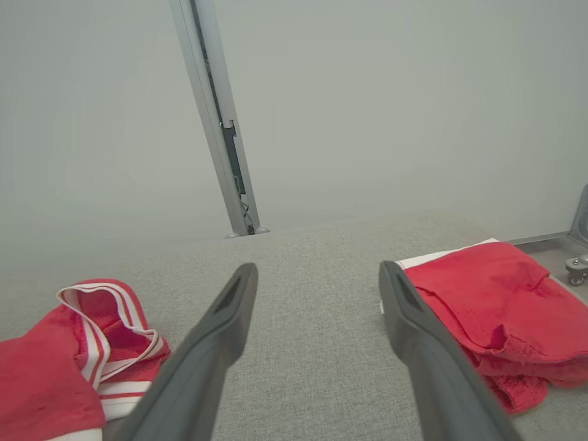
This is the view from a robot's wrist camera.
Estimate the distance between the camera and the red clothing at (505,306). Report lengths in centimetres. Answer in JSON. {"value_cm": 21.0}
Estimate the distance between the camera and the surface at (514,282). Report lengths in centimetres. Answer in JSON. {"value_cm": 23.9}
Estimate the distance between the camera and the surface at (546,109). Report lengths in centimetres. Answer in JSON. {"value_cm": 71.1}
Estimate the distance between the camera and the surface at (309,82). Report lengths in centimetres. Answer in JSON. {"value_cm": 65.3}
